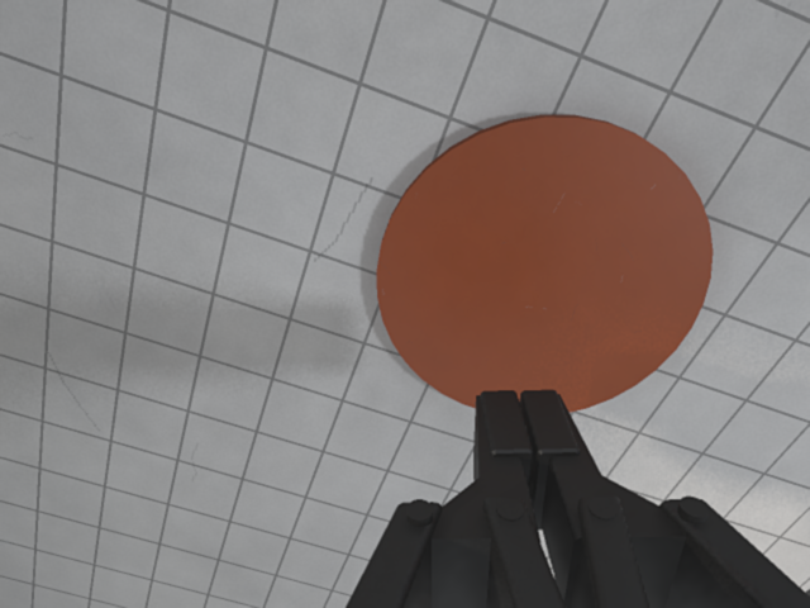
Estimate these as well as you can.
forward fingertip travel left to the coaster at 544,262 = 37 mm.
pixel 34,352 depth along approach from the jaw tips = 47 mm.
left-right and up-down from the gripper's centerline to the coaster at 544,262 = Right by 12 mm and up by 26 mm.
